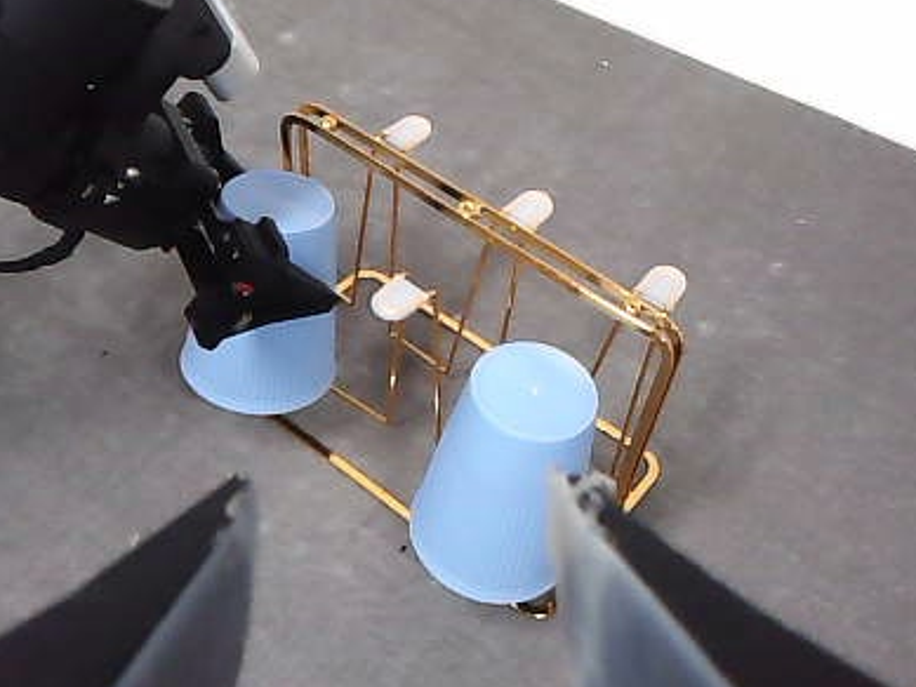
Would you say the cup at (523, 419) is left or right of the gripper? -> right
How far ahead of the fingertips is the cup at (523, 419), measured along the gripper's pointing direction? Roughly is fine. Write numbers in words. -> twenty-seven centimetres
